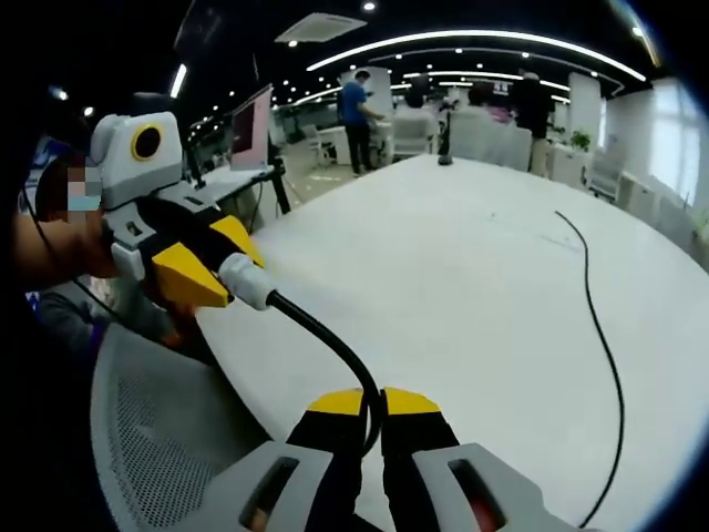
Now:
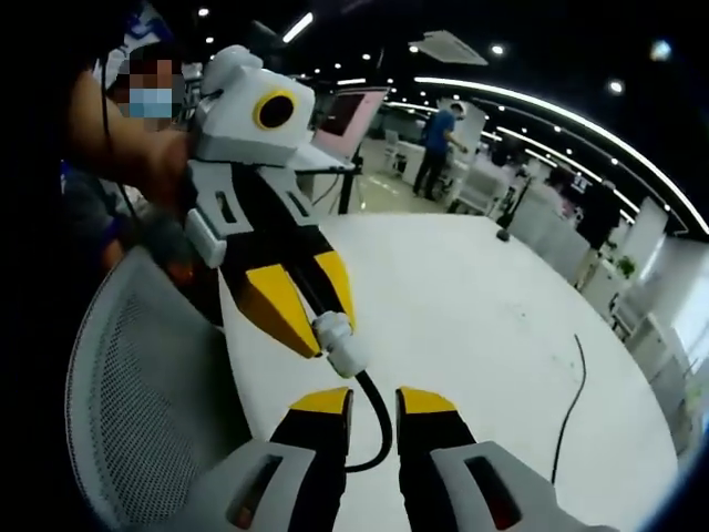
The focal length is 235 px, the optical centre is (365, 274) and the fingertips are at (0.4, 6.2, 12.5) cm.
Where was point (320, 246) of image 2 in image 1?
[215, 218]
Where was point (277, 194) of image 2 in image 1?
[174, 202]
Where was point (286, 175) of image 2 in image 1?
[181, 188]
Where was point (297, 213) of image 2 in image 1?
[193, 206]
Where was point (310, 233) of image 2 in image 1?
[206, 214]
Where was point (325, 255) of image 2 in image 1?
[220, 222]
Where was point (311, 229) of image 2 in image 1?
[207, 211]
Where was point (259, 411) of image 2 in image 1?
[274, 417]
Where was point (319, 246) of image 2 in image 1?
[214, 218]
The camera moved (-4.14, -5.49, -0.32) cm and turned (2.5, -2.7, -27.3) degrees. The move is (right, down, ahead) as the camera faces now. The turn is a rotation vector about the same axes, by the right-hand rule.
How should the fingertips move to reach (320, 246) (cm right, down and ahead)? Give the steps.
Same point in image 1: (215, 218)
Lens distortion: too large to triangulate
Depth ≈ 13.2 cm
Right of the camera = (x - centre x) × depth / focal length = (320 - 365) × 13.2 / 235 = -2.5 cm
Down from the camera = (y - centre y) × depth / focal length = (246 - 274) × 13.2 / 235 = -1.6 cm
From the fingertips = (right, down, depth) - fingertips = (-2.5, -1.6, 13.2) - (0.4, 6.2, 12.5) = (-2.9, -7.8, 0.7) cm
Between the fingers? no
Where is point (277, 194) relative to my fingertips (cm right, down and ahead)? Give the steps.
Same point in image 1: (174, 202)
Lens distortion: too large to triangulate
Depth ≈ 13.1 cm
Right of the camera ≈ -5.4 cm
Down from the camera ≈ -4.9 cm
From the fingertips = (right, down, depth) - fingertips = (-5.4, -4.9, 13.1) - (0.4, 6.2, 12.5) = (-5.8, -11.1, 0.6) cm
Between the fingers? no
